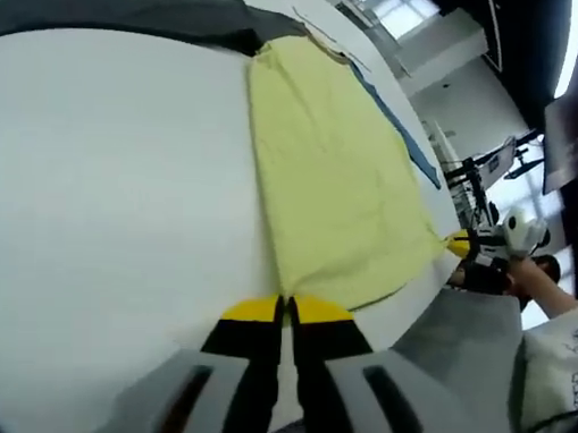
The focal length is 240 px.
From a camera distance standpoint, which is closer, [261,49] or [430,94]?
[261,49]

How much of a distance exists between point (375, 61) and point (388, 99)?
304mm

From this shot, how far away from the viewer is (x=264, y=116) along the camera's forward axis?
18.0 centimetres

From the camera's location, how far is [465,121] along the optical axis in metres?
3.719

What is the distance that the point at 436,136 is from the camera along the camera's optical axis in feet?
6.645

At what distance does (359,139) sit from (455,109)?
5403mm

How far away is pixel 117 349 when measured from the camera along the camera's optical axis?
0.236 ft

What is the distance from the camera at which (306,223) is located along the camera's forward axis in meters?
0.171

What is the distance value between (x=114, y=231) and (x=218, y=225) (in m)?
0.057

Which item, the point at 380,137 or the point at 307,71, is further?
the point at 380,137

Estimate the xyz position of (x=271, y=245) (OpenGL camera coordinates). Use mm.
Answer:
(-10, -18, -148)

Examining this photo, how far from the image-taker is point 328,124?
247mm

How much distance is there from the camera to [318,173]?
202mm

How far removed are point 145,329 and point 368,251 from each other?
0.616ft

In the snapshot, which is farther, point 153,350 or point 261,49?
point 261,49

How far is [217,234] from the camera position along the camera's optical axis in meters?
0.126

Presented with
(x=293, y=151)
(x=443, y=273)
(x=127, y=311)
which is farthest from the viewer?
(x=443, y=273)

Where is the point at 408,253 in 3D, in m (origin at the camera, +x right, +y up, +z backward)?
(0.150, -0.049, -0.274)

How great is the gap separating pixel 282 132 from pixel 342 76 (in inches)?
9.78

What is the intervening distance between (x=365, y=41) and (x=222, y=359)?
3.804 ft

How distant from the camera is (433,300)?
0.349 metres

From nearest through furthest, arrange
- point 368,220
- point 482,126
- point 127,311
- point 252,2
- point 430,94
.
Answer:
1. point 127,311
2. point 368,220
3. point 252,2
4. point 482,126
5. point 430,94

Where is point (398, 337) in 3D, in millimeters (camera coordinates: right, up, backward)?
(117, -133, -216)
